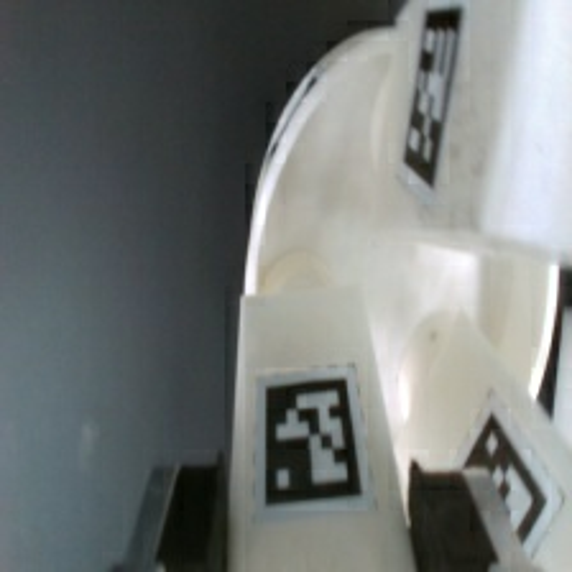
<question>Is the spot at (121, 499) farther from the camera than the spot at (504, 208), or is it the other way around?</question>
<answer>spot at (121, 499)</answer>
<question>What distance is the spot at (399, 366) from the camera at in inches?</question>
<answer>6.0</answer>
<question>The spot at (24, 422) vs the spot at (346, 218): is the first one farther from the camera?</question>
<answer>yes</answer>
<question>Camera-to-spot at (384, 307) range in inches?</question>
<answer>5.9</answer>
<question>How far off is the spot at (98, 547) from the spot at (121, 499) in inches?</question>
<answer>0.7</answer>
<question>Estimate the distance between the camera and the spot at (98, 547). I need it in inches.</question>
<answer>7.0</answer>
<question>Not the pixel distance, the real one: how far is the spot at (384, 307) from the spot at (399, 366) in inches?</question>
<answer>0.6</answer>
